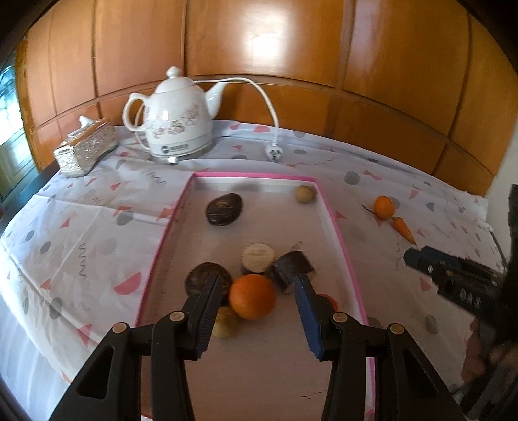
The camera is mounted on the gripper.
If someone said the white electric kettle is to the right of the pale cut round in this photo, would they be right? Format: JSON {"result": "no"}
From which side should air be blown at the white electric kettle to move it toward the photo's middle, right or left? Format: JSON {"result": "left"}
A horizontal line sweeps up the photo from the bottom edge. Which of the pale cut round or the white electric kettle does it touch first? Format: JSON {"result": "the pale cut round"}
